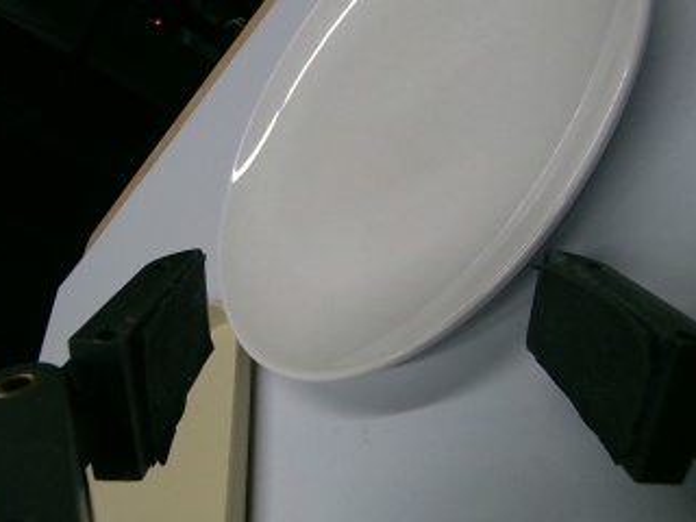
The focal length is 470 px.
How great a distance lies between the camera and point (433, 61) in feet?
0.590

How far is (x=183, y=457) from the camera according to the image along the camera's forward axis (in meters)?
0.233

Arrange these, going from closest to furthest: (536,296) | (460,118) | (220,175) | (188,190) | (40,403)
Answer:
(40,403) → (536,296) → (460,118) → (220,175) → (188,190)

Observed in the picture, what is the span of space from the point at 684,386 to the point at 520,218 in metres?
0.057

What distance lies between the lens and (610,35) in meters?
0.109

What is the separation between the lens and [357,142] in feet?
0.658

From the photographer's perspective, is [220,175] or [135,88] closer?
[220,175]

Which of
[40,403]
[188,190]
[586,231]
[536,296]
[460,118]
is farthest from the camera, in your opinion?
[188,190]

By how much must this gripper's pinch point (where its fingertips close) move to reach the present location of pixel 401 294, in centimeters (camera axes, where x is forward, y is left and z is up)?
(3.6, -1.3, -0.4)

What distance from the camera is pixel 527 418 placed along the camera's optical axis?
11.5 centimetres

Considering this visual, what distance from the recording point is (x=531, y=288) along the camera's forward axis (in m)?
0.125

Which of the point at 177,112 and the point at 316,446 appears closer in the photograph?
the point at 316,446

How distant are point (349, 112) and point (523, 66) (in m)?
0.085

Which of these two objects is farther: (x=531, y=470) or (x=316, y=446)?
(x=316, y=446)

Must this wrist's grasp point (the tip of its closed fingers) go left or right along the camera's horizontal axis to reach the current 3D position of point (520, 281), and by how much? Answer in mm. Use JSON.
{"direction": "right", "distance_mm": 42}

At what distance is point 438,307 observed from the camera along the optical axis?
0.406ft

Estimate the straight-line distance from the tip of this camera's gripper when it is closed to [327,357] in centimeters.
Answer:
5.0

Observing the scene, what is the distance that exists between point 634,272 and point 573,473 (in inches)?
1.82

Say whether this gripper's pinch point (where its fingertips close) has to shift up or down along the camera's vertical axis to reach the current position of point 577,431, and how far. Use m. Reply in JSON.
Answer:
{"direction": "down", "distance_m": 0.031}

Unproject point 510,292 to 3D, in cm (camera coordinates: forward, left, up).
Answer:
(12.9, -4.3, -0.8)

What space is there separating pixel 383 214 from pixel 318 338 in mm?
50

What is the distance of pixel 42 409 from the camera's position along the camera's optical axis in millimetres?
60

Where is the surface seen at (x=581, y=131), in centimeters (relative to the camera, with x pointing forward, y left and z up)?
(10.7, -5.2, 2.9)

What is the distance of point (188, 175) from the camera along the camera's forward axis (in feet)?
1.272

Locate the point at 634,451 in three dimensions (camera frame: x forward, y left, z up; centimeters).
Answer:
(6.6, -3.9, -2.6)

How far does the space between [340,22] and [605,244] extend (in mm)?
178

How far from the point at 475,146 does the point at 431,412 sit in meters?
0.082
